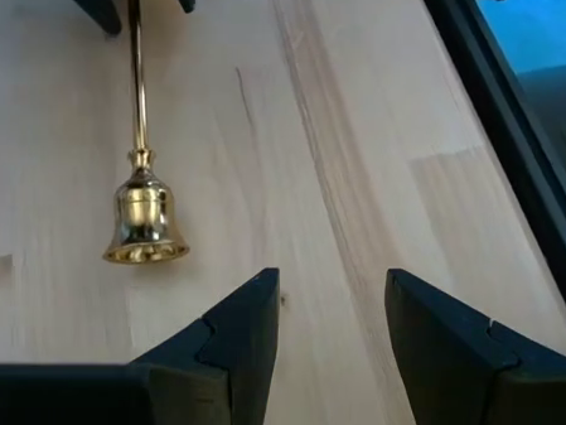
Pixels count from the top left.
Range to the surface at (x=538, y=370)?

5.6 cm, roughly.

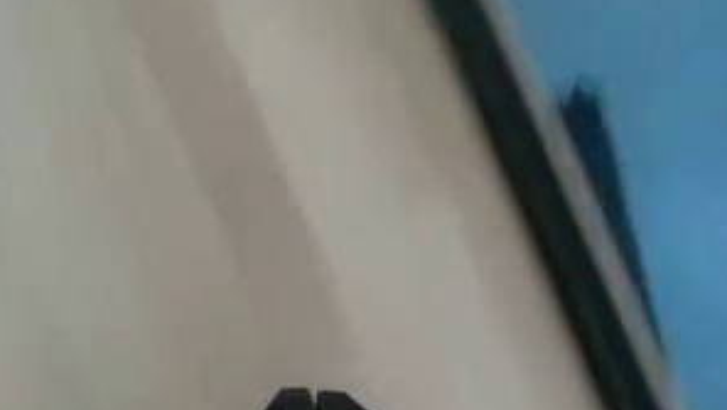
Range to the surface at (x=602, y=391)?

39.9 cm, roughly.

